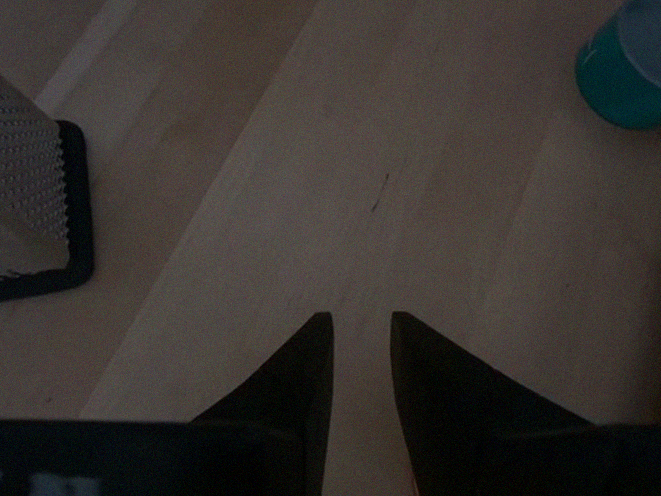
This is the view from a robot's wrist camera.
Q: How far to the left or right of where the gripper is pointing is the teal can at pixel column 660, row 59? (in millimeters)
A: right 159
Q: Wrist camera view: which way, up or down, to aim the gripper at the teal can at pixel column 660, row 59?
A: up
